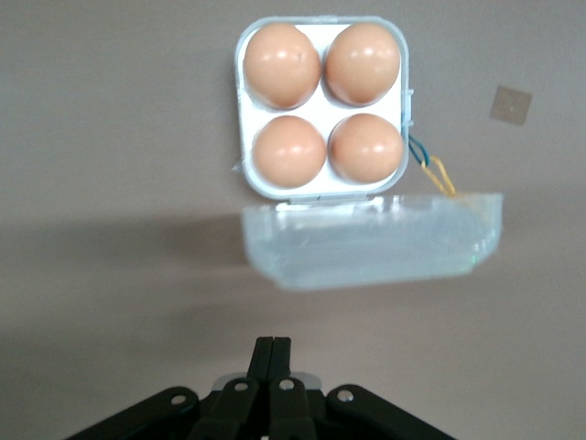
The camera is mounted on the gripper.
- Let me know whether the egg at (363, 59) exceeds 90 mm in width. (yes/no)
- No.
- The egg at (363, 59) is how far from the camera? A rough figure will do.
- That's 181 mm.
